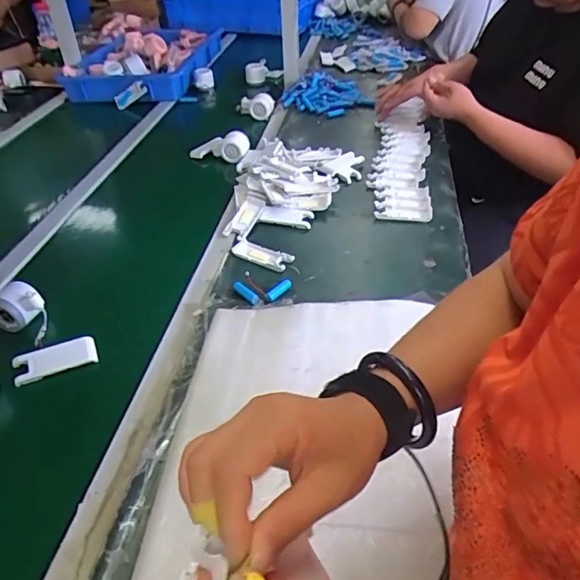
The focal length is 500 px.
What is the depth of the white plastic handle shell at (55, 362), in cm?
66.7
